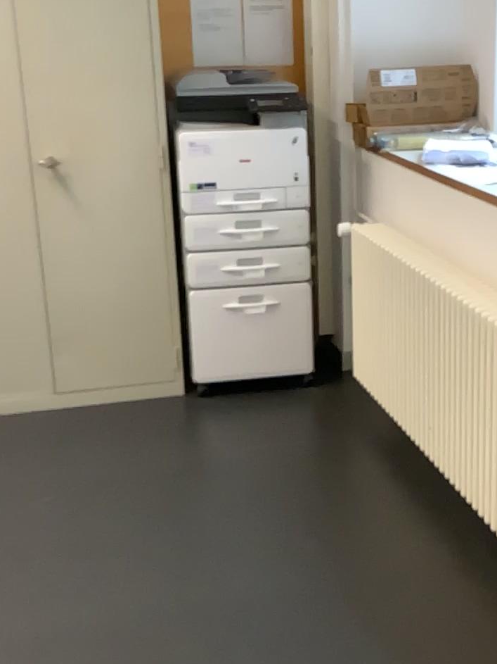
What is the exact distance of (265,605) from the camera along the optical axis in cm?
295

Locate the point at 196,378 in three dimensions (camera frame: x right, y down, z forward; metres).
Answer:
(-0.20, 0.18, 4.51)

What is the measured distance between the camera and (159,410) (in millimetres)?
4437

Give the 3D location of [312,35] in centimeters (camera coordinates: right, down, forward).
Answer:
(26, -121, 464)

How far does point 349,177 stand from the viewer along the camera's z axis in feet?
15.1

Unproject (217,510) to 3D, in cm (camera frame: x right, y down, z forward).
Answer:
(-10, 55, 352)

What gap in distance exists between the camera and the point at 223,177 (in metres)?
4.32

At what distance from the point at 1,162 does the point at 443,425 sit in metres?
1.94

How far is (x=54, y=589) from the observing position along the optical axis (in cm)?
308

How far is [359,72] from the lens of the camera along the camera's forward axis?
14.8ft

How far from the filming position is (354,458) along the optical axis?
3867 mm

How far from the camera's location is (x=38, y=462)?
397 cm

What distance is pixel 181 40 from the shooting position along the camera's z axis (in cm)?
466
